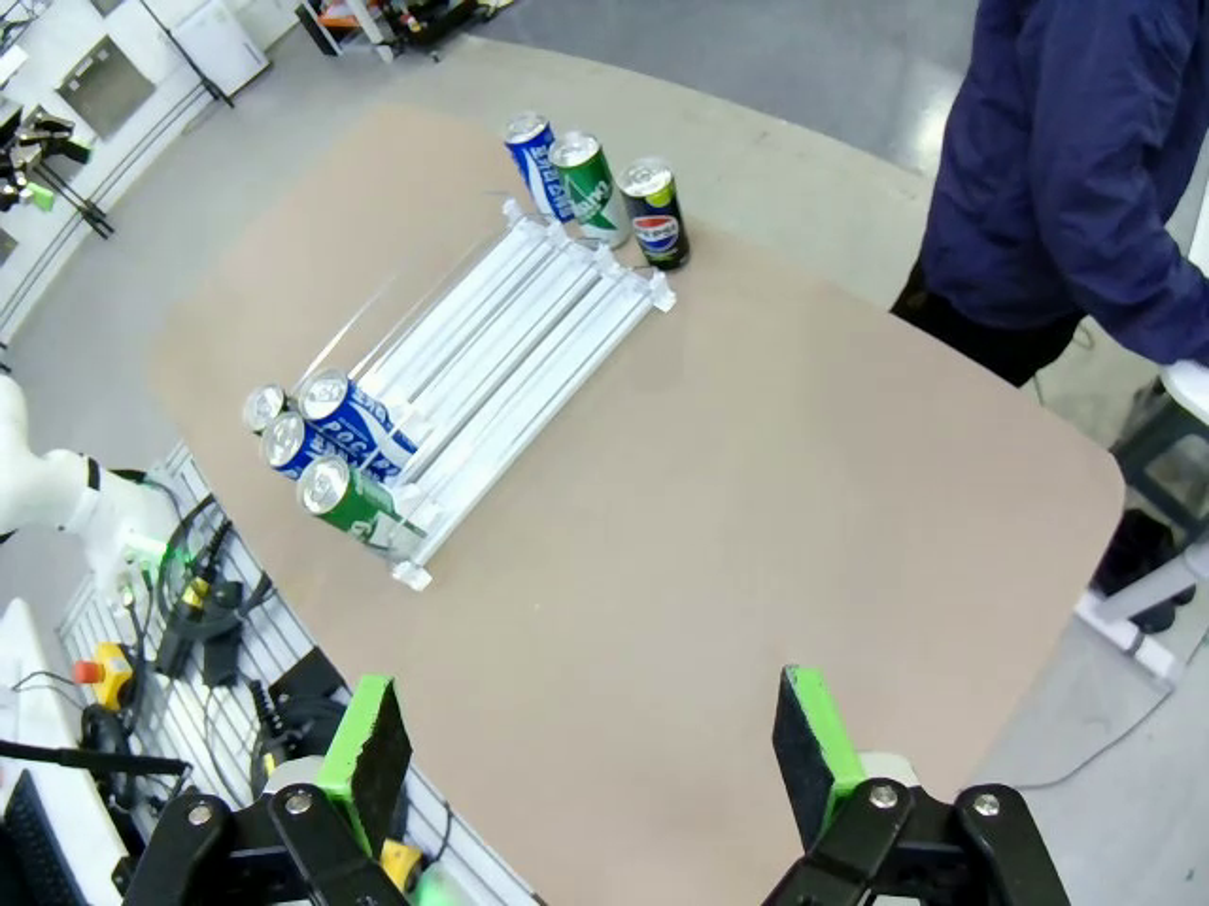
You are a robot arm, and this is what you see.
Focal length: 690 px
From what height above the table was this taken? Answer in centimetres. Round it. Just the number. 55
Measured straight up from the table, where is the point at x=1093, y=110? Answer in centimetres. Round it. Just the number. 23
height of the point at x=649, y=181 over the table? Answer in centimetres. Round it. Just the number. 12
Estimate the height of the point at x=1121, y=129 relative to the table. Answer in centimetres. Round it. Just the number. 23
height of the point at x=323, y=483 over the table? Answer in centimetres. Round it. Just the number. 14
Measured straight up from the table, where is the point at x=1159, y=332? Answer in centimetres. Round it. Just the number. 7
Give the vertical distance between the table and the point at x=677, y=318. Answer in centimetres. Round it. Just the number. 0
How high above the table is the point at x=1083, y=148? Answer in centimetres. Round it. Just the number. 21
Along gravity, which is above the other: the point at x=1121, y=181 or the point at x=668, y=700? point at x=1121, y=181
